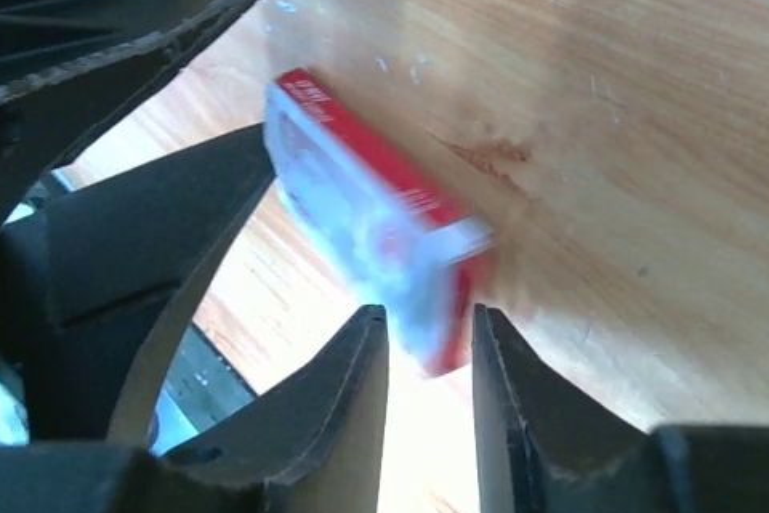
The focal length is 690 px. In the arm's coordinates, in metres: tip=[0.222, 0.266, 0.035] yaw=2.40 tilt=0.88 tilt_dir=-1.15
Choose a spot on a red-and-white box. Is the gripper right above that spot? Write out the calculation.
Red-and-white box: pixel (382, 218)
Going straight down, the gripper lands at: (421, 307)
Offset right in the picture ~ -0.015 m
Offset up in the picture ~ 0.016 m
Picture right, in the arm's axes = (cos(yaw), sin(yaw)) = (cos(2.40), sin(2.40)) = (-0.737, 0.675)
Picture up, in the arm's axes = (-sin(yaw), cos(yaw)) = (-0.675, -0.737)
Move = offset right * picture right + offset up * picture up = -0.015 * (-0.737, 0.675) + 0.016 * (-0.675, -0.737) = (0.000, -0.022) m
Target = tip + move = (0.222, 0.266) + (0.000, -0.022) = (0.222, 0.244) m
Length of the move = sqrt(0.000**2 + (-0.022)**2) = 0.022 m
Lined up (within 0.02 m)? 0.022 >= 0.02, so no
